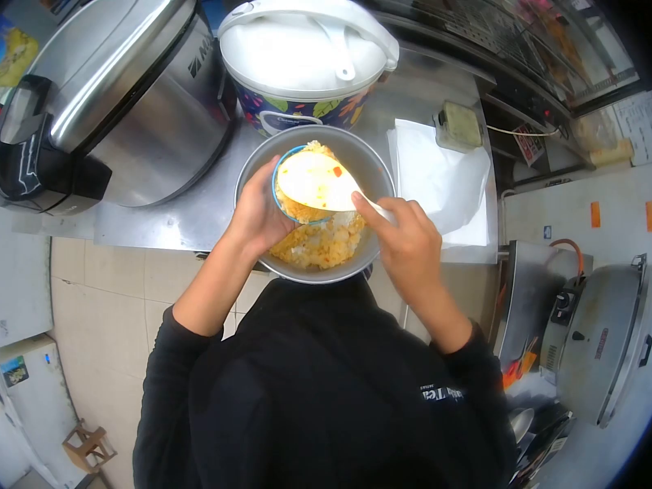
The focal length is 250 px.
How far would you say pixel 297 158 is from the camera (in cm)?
25.8

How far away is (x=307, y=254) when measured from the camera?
18.26 inches

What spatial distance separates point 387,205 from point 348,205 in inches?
1.77

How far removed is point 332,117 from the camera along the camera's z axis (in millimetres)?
354

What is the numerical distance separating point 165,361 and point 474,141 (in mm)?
693

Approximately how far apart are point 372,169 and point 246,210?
0.692 ft

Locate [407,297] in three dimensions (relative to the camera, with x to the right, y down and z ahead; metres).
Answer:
(0.092, 0.059, 0.267)

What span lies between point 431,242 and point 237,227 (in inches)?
8.26

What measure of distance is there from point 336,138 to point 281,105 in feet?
0.34

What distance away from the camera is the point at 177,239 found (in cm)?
43.8

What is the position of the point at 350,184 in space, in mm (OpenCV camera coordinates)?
(28, -66, 270)

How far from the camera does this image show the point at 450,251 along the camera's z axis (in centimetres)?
53.0

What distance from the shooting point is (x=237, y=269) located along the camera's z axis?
0.28 meters

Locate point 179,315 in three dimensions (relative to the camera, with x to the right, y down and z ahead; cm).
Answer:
(-18.1, 8.9, 26.6)

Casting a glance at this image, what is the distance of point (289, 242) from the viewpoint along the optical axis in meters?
0.45

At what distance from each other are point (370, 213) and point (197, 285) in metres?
0.21

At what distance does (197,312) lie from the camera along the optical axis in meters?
0.27

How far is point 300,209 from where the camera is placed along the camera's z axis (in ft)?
0.89
